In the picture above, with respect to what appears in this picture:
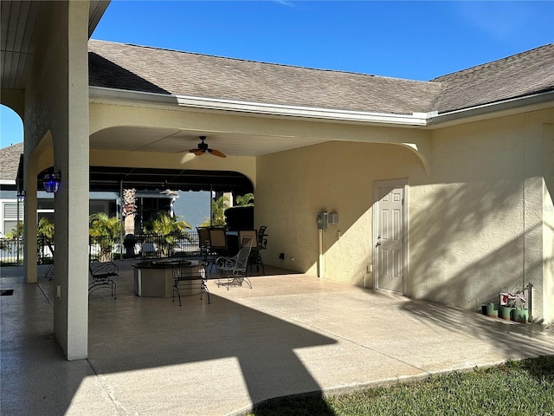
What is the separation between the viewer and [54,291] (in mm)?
6422

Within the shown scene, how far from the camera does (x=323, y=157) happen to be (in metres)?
12.3

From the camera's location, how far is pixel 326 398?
14.5 feet

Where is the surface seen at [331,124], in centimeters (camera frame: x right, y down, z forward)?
(92, -140, 840)

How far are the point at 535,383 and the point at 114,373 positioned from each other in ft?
13.3

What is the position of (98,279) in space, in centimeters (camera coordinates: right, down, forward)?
(-352, 141, 989)

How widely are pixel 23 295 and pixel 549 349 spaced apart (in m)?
8.98

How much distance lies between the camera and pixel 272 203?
48.8 feet

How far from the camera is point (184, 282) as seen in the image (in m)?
9.80

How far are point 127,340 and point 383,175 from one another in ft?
19.8

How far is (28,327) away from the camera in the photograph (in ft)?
23.2

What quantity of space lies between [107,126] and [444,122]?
529cm

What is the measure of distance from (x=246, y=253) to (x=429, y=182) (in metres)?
4.12

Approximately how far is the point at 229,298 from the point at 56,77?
16.4 feet

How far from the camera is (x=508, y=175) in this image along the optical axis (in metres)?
7.55

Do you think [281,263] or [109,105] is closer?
[109,105]

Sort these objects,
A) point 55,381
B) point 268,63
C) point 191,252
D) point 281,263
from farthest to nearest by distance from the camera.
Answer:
point 191,252 → point 281,263 → point 268,63 → point 55,381

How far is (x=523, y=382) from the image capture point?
4.70m

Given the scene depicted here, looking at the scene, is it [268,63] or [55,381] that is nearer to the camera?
[55,381]

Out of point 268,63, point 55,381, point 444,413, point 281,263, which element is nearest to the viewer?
point 444,413

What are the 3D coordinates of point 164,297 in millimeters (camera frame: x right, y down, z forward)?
(-2154, 1708, 9578)

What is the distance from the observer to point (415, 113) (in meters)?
8.50
